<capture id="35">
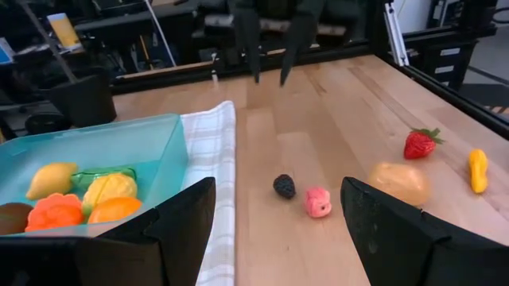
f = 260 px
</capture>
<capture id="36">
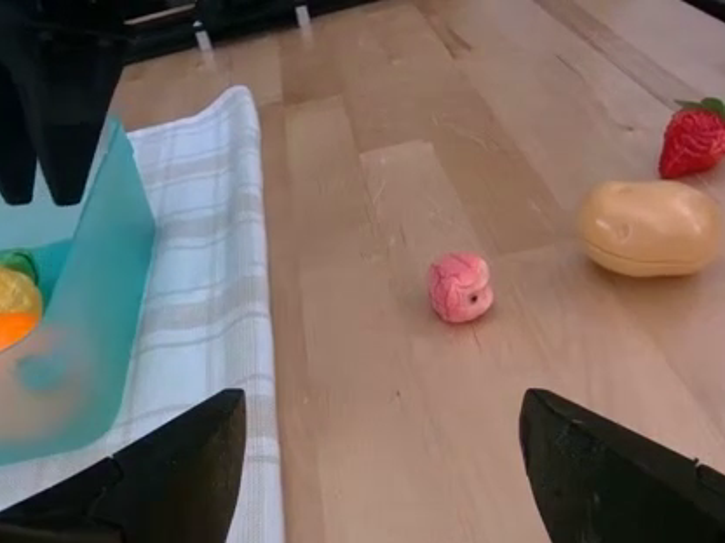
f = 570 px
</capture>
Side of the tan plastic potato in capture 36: right.
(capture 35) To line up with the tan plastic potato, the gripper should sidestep right.
